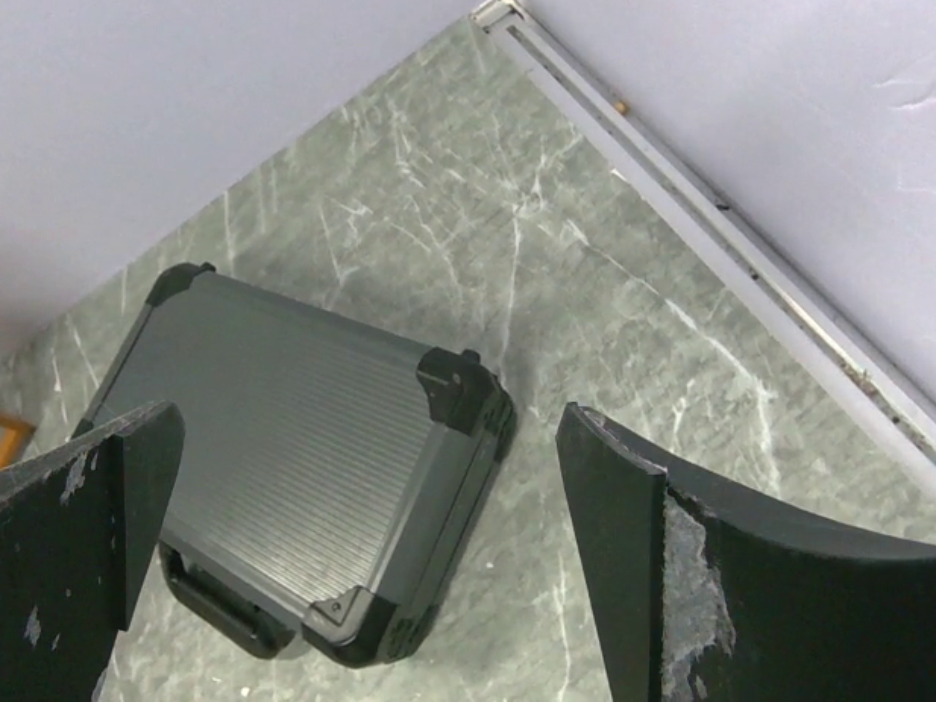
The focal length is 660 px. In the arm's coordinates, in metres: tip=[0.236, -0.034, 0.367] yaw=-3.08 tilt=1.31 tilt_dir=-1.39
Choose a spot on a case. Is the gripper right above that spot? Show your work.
Case: pixel (352, 422)
Where the gripper would land: (605, 556)
Error right in the picture ≈ -0.146 m
Error up in the picture ≈ 0.086 m
Picture right, in the arm's axes = (cos(yaw), sin(yaw)) = (cos(-3.08), sin(-3.08)) = (-0.998, -0.062)
Picture up, in the arm's axes = (-sin(yaw), cos(yaw)) = (0.062, -0.998)
Move = error right × picture right + error up × picture up = -0.146 × (-0.998, -0.062) + 0.086 × (0.062, -0.998) = (0.151, -0.077) m
Goal = tip + move = (0.236, -0.034) + (0.151, -0.077) = (0.387, -0.111) m
Distance to move = √(0.151² + (-0.077)²) = 0.169 m
Lined up (within 0.02 m)? 0.169 ≥ 0.02, so no
